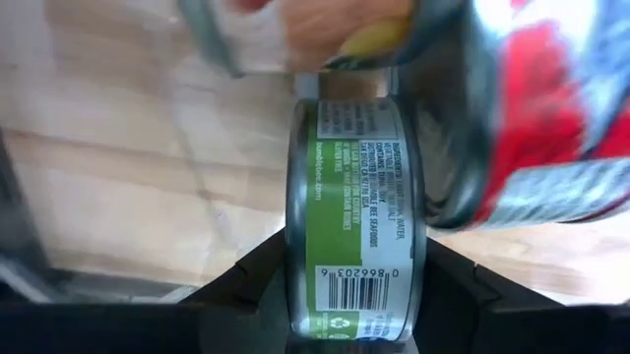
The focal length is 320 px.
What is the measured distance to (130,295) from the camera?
0.233 metres

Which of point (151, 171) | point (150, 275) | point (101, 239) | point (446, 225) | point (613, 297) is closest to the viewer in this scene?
point (446, 225)

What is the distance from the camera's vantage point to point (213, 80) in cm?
13.6

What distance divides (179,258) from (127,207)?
55 millimetres

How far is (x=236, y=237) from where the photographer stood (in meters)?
0.213

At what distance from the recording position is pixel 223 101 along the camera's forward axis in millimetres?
143

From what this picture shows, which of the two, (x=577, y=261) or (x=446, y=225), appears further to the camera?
(x=577, y=261)

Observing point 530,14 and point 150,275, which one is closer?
point 530,14

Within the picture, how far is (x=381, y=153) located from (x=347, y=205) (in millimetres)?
15

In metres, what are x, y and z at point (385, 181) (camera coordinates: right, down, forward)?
(0.016, 0.000, 0.074)

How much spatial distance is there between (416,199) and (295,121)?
3.8 centimetres

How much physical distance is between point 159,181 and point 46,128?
5.5 centimetres

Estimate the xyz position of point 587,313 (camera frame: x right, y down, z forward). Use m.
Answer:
(0.033, 0.016, 0.038)

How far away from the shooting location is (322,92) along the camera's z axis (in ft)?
0.465

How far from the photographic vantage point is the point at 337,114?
85mm

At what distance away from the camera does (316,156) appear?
0.078 meters

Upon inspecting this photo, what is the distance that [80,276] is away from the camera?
0.764 feet

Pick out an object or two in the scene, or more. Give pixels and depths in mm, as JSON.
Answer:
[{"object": "barcode", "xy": [357, 292], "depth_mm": 76}]
